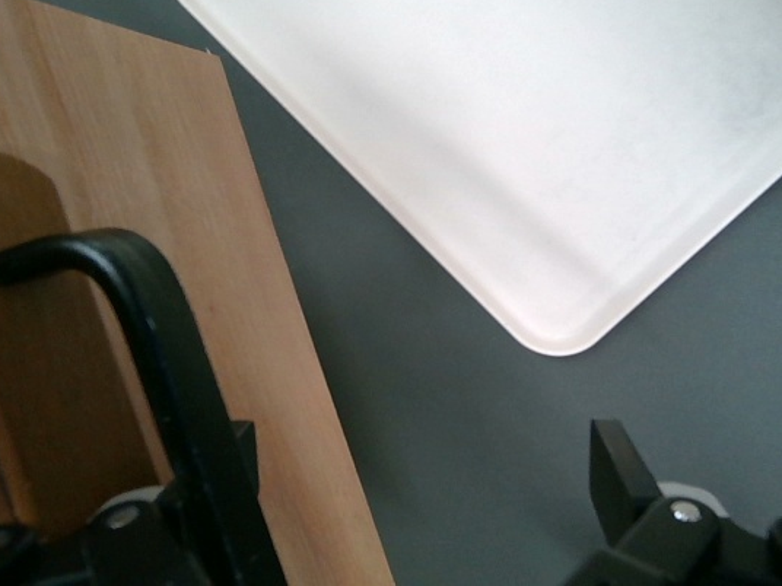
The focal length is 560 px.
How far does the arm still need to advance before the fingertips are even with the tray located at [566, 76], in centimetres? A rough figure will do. 19 centimeters
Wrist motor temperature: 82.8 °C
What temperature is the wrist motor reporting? 82.8 °C
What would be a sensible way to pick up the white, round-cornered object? Grip it by its rim and keep it level.
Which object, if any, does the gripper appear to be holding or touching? The black handle at the left appears to be right beside or against the gripper's left finger, but no firm grip is visible.
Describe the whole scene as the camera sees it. A wooden board or box with a curved black handle is on the left, and a white, tray-like object with a rounded corner is at the upper right. Both are over a plain dark grey surface. Black gripper parts show at the bottom left and bottom right.
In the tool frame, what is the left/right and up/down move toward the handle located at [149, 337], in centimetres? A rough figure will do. left 5 centimeters, up 4 centimeters
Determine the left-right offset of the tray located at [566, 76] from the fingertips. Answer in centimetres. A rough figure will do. right 7 centimeters
